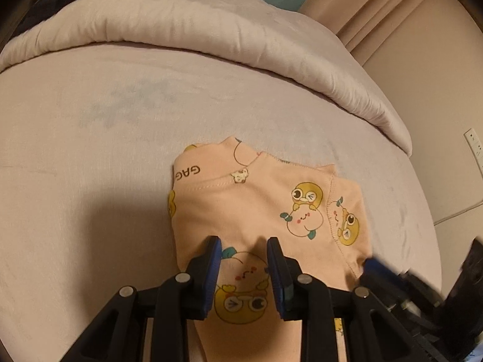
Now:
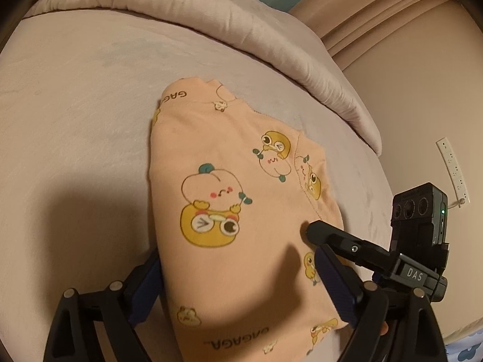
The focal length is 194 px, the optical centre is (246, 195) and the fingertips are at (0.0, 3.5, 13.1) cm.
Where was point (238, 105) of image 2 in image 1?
[261, 164]
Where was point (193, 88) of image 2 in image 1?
[207, 159]
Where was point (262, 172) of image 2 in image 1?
[290, 236]
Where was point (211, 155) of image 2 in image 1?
[234, 237]
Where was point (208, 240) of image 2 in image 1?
[240, 318]
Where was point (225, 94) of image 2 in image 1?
[244, 155]
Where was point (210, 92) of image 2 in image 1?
[227, 158]
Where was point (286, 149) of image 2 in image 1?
[318, 198]
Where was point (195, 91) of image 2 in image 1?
[210, 163]
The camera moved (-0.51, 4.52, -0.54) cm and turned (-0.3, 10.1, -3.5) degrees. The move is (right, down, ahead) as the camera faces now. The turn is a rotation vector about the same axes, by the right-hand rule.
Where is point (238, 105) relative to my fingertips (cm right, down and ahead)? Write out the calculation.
In image 1: (261, 164)
Lens distortion: too large to triangulate
Depth by eye ≈ 13.7 cm
Right of the camera ≈ -0.6 cm
Down from the camera ≈ -6.9 cm
Offset = (right, down, depth) − fingertips = (-0.6, -6.9, 13.7) − (0.0, 3.5, 13.1) = (-0.6, -10.4, 0.6) cm
If I closed now, would that point be between the fingertips? no
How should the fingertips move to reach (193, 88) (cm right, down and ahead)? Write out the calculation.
In image 1: (207, 159)
Lens distortion: too large to triangulate
Depth by eye ≈ 11.3 cm
Right of the camera ≈ -3.5 cm
Down from the camera ≈ -7.3 cm
Offset = (right, down, depth) − fingertips = (-3.5, -7.3, 11.3) − (0.0, 3.5, 13.1) = (-3.5, -10.8, -1.8) cm
If I closed now, would that point be between the fingertips? no
